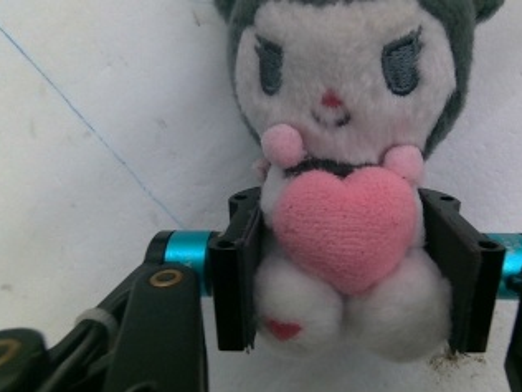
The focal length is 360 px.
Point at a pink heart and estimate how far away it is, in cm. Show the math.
Pixel: (346, 219)
Edge pixels: (290, 183), (403, 255)
Size in the image = √((403 − 290)² + (255 − 183)²) = 134 px
Real size ≈ 2.4 cm
Depth = focal length × real size ÷ size in the image = 360 × 2.4 ÷ 134 = 6.4 cm
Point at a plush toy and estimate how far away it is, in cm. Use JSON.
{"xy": [351, 66], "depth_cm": 7.0}
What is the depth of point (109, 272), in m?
0.123
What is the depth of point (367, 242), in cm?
6.8
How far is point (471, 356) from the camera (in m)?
0.117
